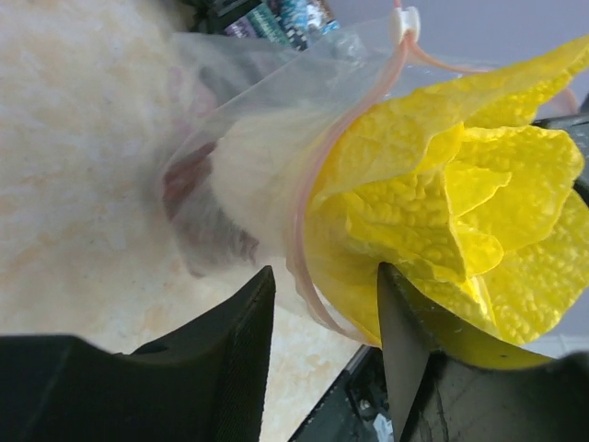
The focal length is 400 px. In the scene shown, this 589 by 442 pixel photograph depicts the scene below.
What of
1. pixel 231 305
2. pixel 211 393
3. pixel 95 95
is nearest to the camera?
pixel 211 393

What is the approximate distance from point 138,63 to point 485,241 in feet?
1.180

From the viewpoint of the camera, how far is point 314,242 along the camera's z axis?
0.142 metres

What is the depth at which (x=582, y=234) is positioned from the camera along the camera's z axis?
159mm

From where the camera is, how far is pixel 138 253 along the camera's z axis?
332 mm

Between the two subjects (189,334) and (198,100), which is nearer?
(189,334)

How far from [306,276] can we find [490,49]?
2.367ft

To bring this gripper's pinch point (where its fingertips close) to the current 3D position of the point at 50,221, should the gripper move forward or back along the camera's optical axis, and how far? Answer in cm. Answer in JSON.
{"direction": "forward", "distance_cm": 13.7}

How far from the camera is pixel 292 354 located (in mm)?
448

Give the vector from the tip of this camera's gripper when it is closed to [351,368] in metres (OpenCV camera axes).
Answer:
(0.064, 0.179, 0.380)

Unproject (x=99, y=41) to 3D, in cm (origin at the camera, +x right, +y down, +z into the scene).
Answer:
(-16.7, -15.4, 35.5)

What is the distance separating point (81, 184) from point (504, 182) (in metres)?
0.290

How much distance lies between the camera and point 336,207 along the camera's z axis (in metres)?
0.132

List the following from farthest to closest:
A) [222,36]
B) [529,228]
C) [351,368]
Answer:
1. [351,368]
2. [222,36]
3. [529,228]

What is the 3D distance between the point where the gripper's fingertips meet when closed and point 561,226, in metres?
0.103

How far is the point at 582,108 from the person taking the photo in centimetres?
21.4

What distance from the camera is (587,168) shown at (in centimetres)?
17.1

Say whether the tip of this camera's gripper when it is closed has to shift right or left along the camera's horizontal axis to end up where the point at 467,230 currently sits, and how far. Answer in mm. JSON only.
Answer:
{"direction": "right", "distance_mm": 52}

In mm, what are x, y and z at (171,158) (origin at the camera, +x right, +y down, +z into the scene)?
(-114, -58, 383)

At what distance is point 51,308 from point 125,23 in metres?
0.266

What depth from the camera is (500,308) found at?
0.149 m

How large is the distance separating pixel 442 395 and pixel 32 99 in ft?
1.097

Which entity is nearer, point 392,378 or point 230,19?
point 392,378

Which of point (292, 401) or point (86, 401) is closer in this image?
point (86, 401)

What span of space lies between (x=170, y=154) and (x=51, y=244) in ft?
0.453

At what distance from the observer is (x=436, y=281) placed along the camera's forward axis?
0.400 feet

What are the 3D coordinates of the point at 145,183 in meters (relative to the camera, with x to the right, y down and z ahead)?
(-0.127, -0.032, 0.354)
